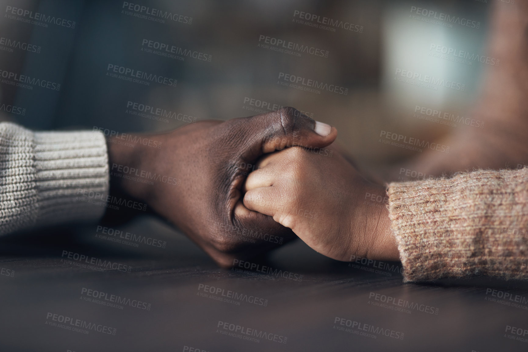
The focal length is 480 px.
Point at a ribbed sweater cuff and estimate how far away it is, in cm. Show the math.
Pixel: (70, 175)
Edges: (68, 220), (73, 132)
Span in the image = √((73 - 68)² + (220 - 132)²) = 88 px
Real span ≈ 7.8 cm
Distance = focal length × real span / span in the image = 480 × 7.8 / 88 = 42.5 cm
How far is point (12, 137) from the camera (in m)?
0.383
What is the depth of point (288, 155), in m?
0.373
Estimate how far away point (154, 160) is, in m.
0.439
